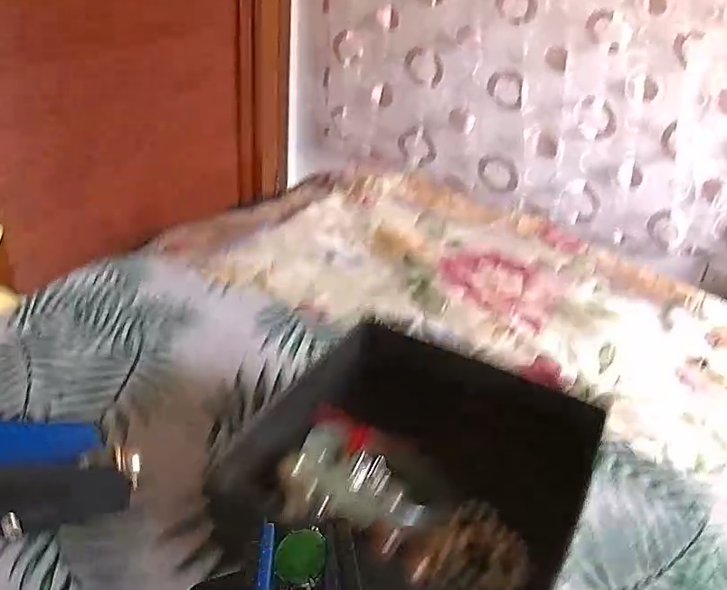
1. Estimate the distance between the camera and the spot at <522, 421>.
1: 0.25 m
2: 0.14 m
1
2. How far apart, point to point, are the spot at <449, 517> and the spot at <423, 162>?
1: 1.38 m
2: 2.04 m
2
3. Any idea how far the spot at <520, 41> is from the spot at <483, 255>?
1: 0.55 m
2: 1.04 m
2
